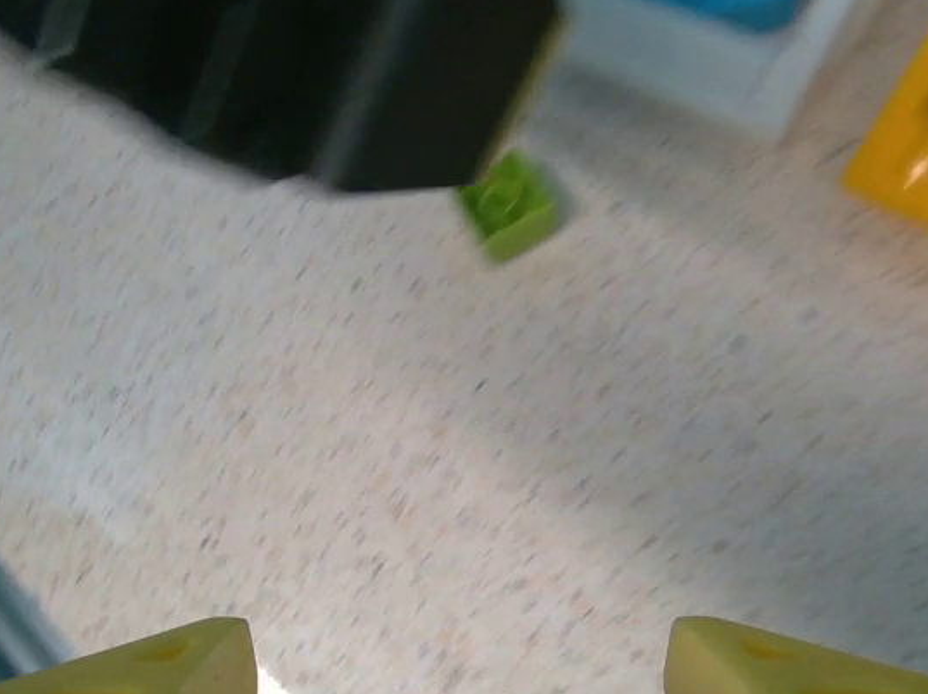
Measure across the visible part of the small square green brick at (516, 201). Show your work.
Physical span ≈ 3.1 cm
Endpoints: (476, 227), (545, 184)
Apparent span = sqrt((545 - 476)^2 + (227 - 184)^2) = 81 px
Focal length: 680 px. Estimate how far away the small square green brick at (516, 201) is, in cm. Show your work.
Depth = focal length * physical span / apparent span = 680 * 3.1 / 81 = 26.0 cm
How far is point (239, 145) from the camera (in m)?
0.097
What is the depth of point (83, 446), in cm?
30.2
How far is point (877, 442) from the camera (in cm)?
22.8
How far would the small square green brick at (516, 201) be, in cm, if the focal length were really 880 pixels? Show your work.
Depth = focal length * physical span / apparent span = 880 * 3.1 / 81 = 33.7 cm
